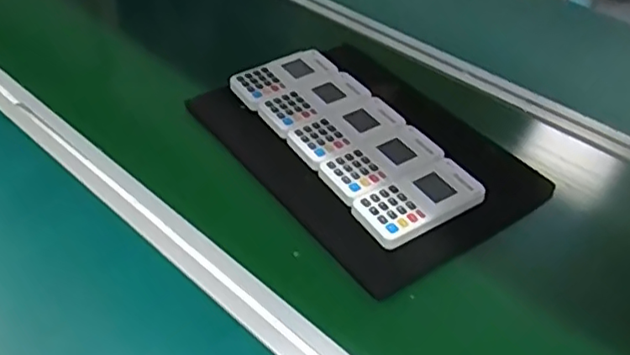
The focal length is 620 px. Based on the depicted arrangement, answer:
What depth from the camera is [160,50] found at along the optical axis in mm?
1722

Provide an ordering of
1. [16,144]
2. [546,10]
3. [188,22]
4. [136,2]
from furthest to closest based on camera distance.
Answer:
1. [546,10]
2. [188,22]
3. [136,2]
4. [16,144]

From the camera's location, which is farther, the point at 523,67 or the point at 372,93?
the point at 523,67

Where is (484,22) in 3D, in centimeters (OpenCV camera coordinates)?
(61.2, -56.0, 223.2)

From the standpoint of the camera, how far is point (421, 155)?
2.044ft

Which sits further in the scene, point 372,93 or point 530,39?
point 530,39

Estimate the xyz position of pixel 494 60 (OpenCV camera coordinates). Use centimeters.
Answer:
(65.8, -42.7, 226.7)

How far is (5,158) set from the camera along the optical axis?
25.87 inches

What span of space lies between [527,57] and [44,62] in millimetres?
1590

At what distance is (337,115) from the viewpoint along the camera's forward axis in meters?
0.674

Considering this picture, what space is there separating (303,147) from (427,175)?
0.131 meters

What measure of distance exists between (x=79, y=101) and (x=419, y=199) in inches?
31.12

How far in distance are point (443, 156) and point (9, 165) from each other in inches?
17.76

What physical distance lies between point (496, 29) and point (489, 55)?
3.71 inches

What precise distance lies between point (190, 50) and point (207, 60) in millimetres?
87

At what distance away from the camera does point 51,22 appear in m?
0.938

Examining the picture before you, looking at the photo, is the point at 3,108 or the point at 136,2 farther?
the point at 136,2

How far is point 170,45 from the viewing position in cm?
172.6

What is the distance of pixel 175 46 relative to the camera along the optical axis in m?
1.745

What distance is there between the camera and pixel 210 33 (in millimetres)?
1784

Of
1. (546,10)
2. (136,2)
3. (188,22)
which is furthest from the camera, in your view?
(546,10)

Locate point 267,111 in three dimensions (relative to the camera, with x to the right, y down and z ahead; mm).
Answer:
(-53, -73, 686)

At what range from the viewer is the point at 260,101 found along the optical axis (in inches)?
27.44
